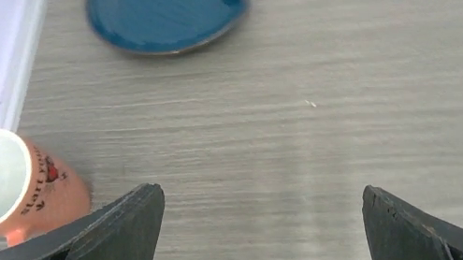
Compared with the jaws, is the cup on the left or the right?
Left, that's it.
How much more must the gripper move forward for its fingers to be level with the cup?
The cup is 1.7 inches ahead.
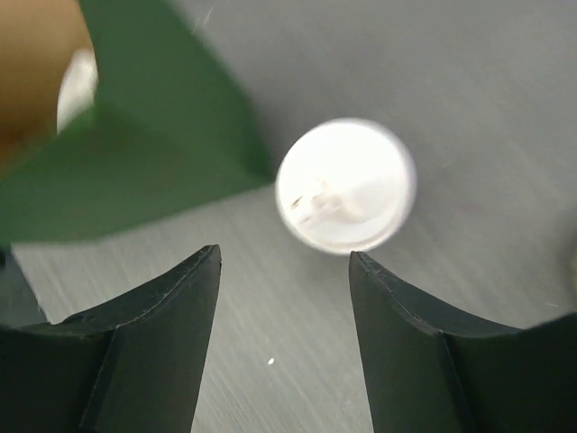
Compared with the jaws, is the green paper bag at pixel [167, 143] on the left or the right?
Left, that's it.
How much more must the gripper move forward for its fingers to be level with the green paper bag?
The green paper bag is 2.4 inches ahead.
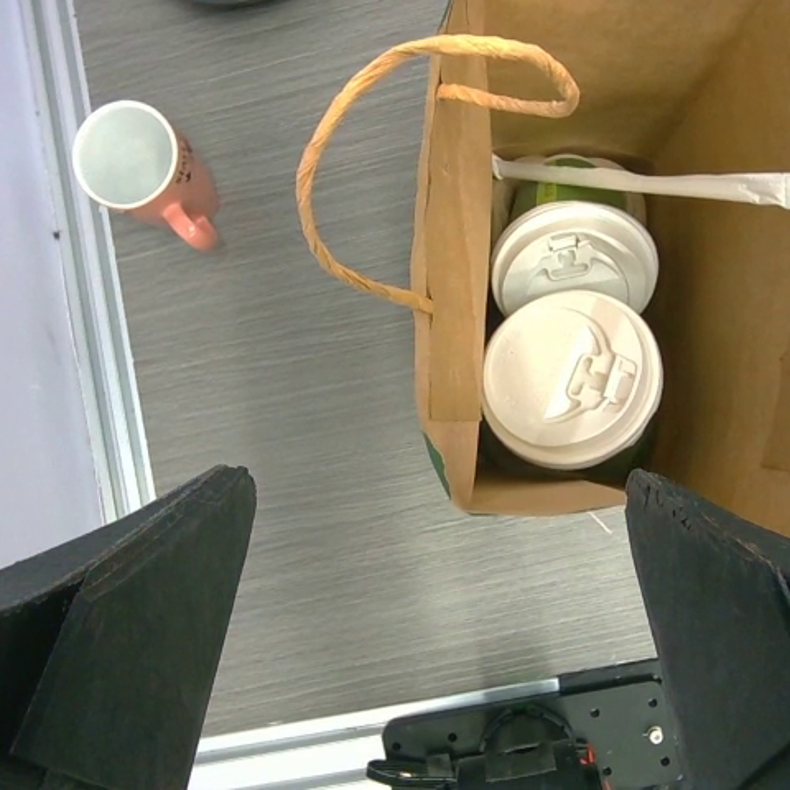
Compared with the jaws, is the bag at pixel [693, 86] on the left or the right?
Right, that's it.
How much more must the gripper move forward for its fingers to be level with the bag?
The bag is 9.3 inches ahead.
